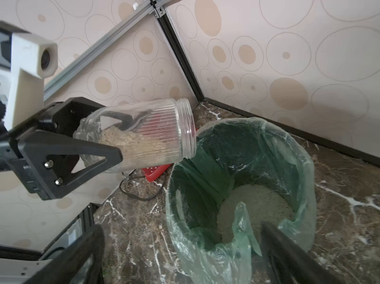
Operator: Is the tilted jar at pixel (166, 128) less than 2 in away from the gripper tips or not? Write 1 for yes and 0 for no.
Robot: 0
